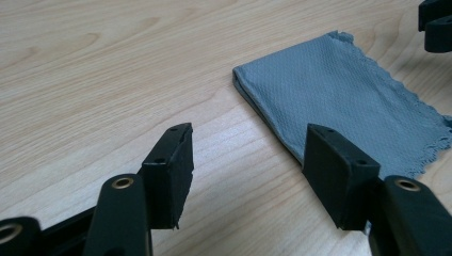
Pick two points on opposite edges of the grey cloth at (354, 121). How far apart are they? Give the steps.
Physical span: about 12.9 cm
Edge pixels: (272, 54), (418, 174)
Span in the image = sqrt((418 - 272)^2 + (174 - 54)^2) = 189 px
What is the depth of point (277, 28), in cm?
21.1
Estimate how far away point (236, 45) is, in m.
0.192
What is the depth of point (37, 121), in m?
0.135
